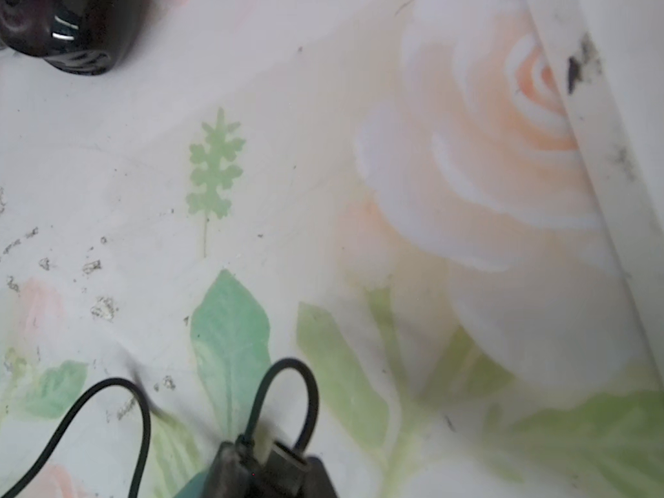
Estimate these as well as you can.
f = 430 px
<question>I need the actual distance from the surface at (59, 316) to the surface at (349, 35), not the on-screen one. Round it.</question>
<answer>15 cm</answer>
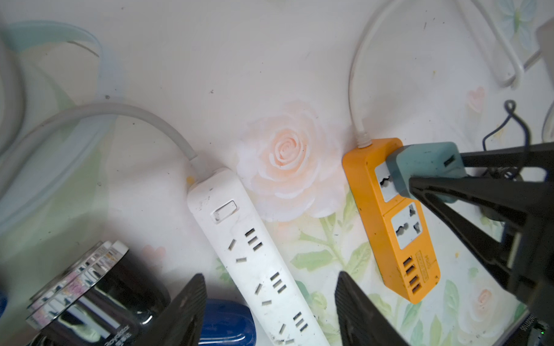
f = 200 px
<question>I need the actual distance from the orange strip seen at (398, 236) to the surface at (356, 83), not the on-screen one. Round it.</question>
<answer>15 cm</answer>
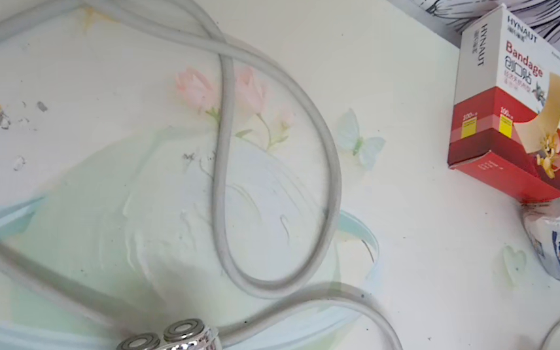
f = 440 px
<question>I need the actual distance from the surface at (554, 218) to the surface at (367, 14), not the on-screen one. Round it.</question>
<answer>23 cm</answer>
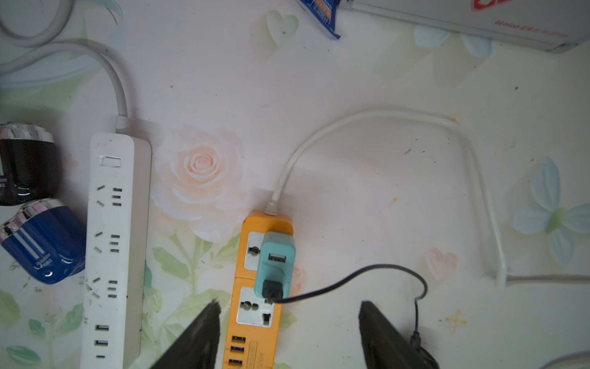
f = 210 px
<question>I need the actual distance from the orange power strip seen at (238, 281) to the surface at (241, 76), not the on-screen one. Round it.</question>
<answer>19 cm</answer>
